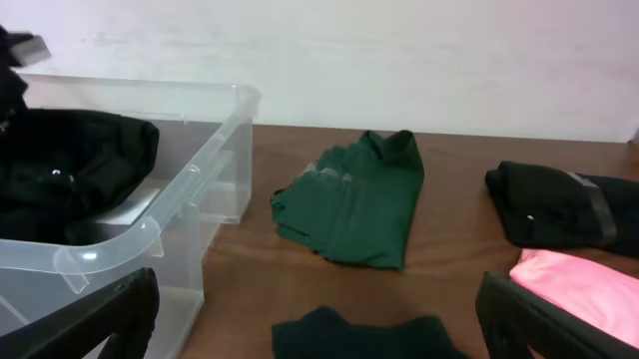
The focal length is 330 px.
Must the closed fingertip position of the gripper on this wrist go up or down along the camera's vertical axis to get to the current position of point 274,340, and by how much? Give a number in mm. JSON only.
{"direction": "down", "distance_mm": 91}

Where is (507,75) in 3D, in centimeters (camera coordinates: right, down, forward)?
(32.7, -17.6, 55.0)

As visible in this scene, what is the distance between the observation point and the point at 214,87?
370 millimetres

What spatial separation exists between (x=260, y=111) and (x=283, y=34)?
5.81 inches

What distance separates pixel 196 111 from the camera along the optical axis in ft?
1.266

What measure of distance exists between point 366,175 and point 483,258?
0.488 feet

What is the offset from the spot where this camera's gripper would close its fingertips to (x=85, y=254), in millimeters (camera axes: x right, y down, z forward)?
(-111, 2, 60)

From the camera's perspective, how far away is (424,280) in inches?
12.14

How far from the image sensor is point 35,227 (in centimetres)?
29.9

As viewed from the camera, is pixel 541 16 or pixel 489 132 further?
pixel 489 132

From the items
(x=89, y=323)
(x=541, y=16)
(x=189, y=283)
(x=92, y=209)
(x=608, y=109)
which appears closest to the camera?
(x=89, y=323)

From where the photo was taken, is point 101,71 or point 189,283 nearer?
point 189,283

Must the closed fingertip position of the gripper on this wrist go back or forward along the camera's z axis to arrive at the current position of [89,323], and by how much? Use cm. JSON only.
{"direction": "back", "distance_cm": 2.7}

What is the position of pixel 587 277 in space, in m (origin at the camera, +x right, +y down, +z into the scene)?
(0.231, 0.085, 0.274)

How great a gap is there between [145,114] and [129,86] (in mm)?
36

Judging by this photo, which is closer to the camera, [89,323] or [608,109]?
[89,323]

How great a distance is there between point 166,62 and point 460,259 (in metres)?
0.578

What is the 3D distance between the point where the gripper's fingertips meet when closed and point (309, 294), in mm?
211

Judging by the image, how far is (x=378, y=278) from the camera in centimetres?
30.9

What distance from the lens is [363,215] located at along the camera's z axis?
322mm

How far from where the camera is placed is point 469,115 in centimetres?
59.1

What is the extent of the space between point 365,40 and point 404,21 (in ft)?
0.221

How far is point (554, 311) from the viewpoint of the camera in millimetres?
69

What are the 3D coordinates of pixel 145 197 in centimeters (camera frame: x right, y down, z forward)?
(-21.2, 2.5, 39.9)

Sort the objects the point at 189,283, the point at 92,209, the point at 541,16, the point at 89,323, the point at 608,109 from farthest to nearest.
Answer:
the point at 608,109 → the point at 541,16 → the point at 92,209 → the point at 189,283 → the point at 89,323

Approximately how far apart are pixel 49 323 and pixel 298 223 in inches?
10.43

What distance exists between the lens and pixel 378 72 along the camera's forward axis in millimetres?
567
